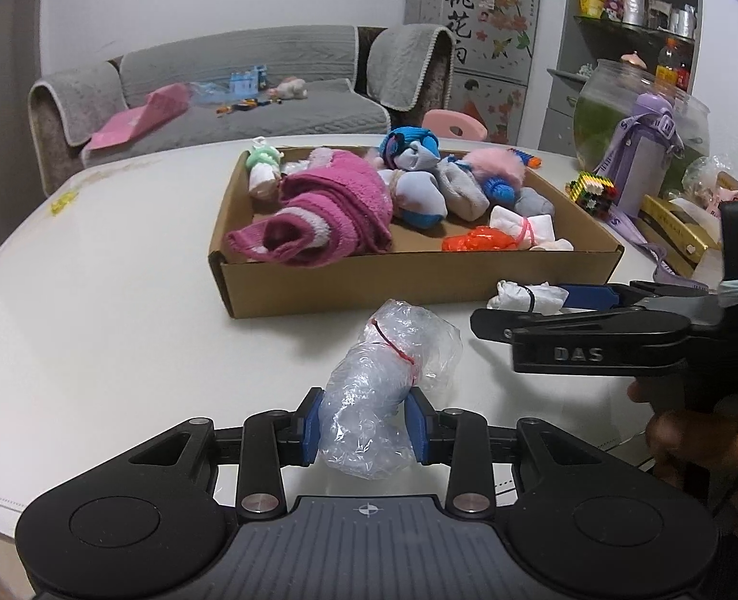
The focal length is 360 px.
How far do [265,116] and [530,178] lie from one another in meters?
1.051

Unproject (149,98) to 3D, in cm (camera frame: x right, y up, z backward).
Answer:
(-73.5, 68.8, -90.4)

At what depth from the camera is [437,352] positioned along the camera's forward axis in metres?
0.168

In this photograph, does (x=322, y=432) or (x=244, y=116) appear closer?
(x=322, y=432)

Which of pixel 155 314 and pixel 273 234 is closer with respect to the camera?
pixel 273 234

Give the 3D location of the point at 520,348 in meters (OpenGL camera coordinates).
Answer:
(0.069, -0.022, -0.153)

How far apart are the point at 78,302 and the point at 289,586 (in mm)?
302

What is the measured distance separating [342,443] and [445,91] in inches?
53.65

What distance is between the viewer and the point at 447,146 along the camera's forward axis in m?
0.599

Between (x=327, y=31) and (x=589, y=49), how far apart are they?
3.951ft

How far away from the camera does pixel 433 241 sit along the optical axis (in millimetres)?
317

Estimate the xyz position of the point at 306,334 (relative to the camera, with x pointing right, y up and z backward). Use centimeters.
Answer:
(-3.9, -2.1, -22.2)

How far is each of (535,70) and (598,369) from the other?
1.729m

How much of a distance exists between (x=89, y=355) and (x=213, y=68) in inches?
65.72

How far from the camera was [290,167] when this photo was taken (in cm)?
36.1

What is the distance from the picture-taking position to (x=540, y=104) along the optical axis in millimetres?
1325

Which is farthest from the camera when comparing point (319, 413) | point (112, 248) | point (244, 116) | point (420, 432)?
point (244, 116)

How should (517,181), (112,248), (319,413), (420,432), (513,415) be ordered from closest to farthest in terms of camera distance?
(420,432) → (319,413) → (513,415) → (112,248) → (517,181)

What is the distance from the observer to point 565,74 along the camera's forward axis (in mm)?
1098

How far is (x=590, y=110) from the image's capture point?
0.513m

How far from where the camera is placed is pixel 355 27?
1.390 metres

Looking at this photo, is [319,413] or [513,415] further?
[513,415]

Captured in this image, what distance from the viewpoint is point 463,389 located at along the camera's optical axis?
0.196m
